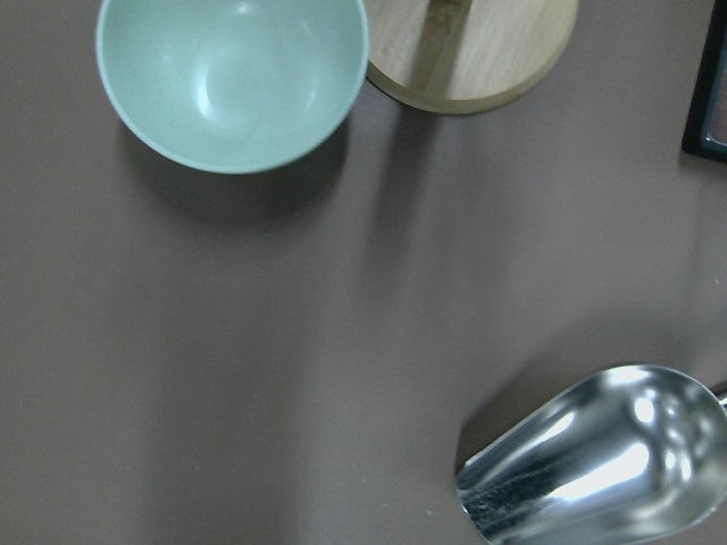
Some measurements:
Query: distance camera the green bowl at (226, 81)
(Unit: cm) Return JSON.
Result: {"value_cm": 31.2}
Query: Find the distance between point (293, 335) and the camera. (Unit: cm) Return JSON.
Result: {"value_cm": 31.5}
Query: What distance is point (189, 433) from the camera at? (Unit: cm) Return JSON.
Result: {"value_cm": 31.1}
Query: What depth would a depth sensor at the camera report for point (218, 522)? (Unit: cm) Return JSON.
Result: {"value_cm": 31.0}
